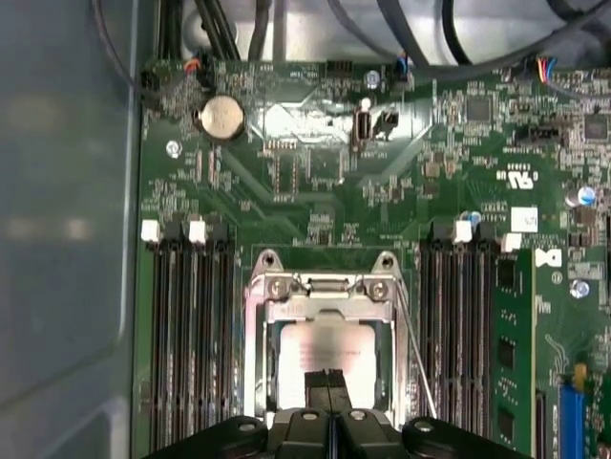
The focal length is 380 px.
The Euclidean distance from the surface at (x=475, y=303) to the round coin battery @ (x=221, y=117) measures 14.6 centimeters.
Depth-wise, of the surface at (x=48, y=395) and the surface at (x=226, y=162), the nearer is the surface at (x=48, y=395).
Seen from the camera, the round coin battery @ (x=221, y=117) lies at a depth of 17.5 centimeters.
